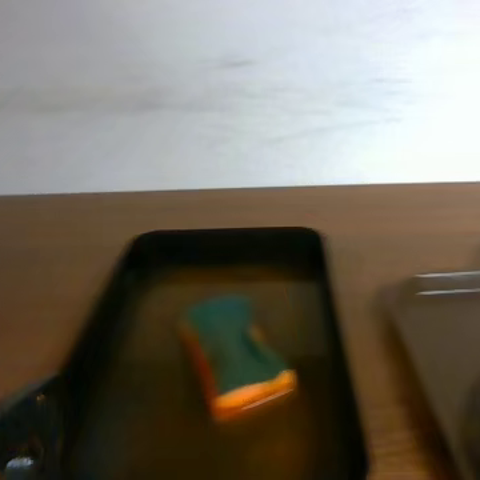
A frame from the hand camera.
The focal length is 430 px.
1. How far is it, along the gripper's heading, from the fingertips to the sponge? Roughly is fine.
15 centimetres.
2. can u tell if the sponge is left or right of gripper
Left.
